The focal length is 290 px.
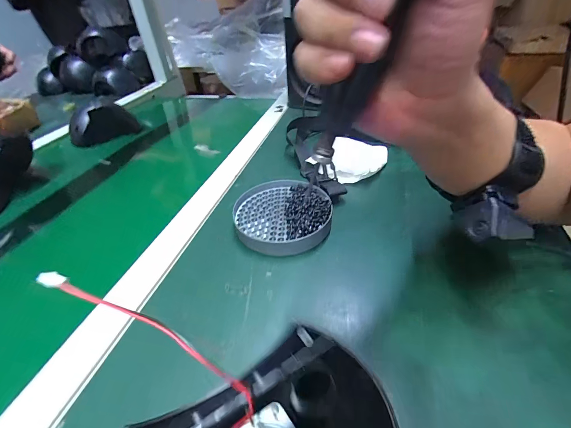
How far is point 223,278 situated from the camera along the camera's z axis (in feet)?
0.98

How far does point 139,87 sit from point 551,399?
3.294 ft

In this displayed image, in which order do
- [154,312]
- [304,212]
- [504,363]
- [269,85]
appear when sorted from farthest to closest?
[269,85], [304,212], [154,312], [504,363]

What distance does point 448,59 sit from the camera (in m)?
0.15

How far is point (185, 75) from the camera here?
1069 millimetres

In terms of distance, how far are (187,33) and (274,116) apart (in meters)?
0.50

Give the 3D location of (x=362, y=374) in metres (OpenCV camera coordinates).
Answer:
(0.039, 0.082, 0.149)

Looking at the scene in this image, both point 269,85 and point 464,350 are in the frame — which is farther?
point 269,85

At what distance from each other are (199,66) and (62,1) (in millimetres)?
434

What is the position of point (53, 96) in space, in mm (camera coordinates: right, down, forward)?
(-706, -359, 893)

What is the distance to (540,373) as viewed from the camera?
206mm

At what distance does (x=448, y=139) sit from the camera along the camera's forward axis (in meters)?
0.18

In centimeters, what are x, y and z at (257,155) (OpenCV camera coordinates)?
(-4.8, -10.1, 50.6)

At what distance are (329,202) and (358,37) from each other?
0.718ft

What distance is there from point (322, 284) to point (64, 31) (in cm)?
123.0

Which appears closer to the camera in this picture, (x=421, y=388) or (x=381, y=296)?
(x=421, y=388)

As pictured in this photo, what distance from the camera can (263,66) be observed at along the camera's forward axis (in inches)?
34.43

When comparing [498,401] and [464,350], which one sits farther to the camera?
[464,350]

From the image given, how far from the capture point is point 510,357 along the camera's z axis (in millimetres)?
217

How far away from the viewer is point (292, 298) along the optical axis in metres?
0.28

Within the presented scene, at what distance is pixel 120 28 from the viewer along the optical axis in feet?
3.40

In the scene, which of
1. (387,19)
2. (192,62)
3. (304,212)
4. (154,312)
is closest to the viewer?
(387,19)

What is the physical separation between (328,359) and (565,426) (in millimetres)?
164
